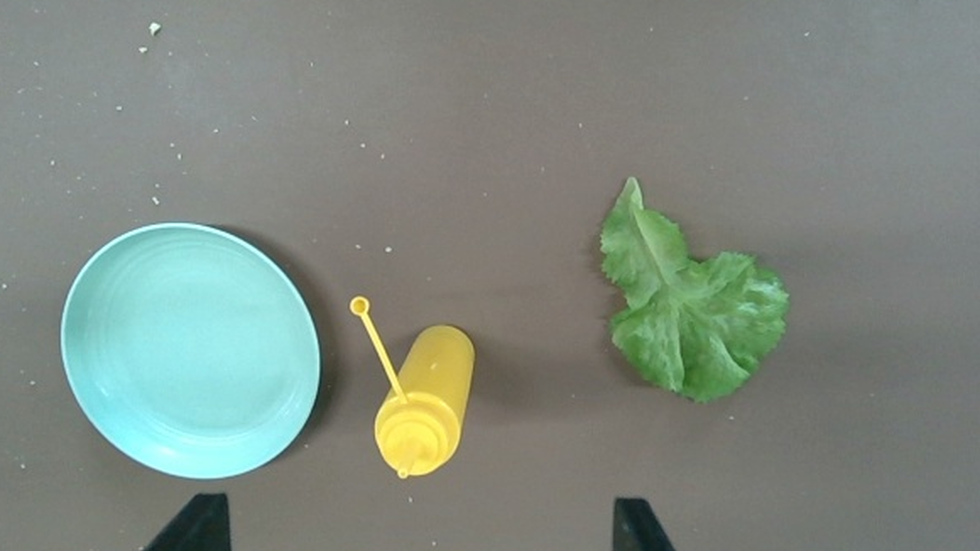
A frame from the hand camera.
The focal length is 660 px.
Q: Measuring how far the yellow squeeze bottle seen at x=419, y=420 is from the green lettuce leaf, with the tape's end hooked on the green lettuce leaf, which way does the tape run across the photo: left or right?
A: left
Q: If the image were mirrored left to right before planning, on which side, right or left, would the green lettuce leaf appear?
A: left
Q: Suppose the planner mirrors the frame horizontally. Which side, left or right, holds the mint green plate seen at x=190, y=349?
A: right
